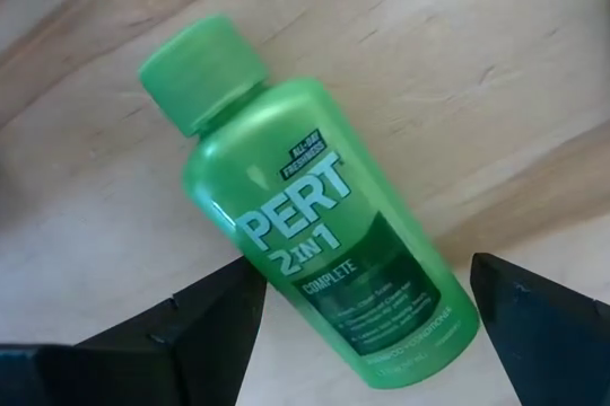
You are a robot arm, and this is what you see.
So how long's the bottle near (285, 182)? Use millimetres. 93 mm
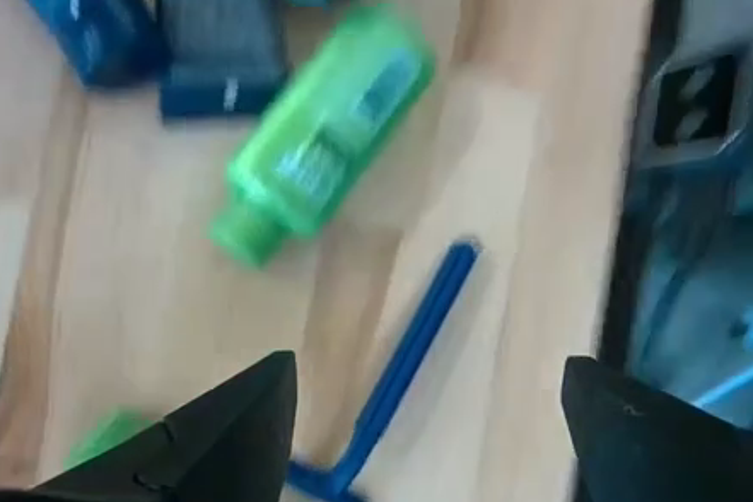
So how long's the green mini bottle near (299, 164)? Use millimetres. 98 mm
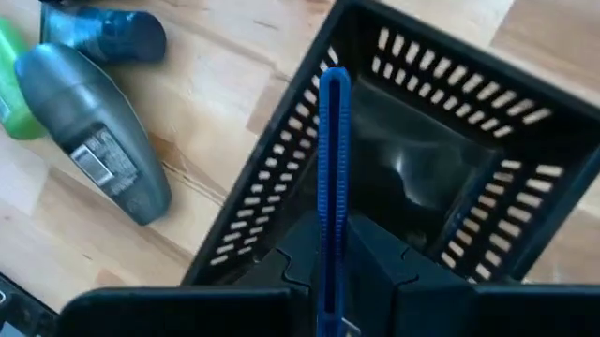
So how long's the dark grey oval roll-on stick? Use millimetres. 114 mm
